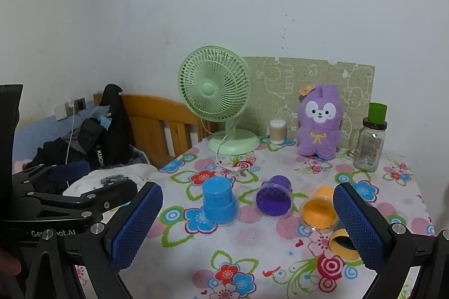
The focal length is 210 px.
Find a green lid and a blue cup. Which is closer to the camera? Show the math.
Green lid: at (376, 110), depth: about 45.3 cm
Blue cup: at (218, 197), depth: about 33.9 cm
Compare the depths: 33.9 < 45.3
Closer: blue cup
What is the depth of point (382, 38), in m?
0.49
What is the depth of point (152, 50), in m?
0.84
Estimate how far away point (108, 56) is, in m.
0.99
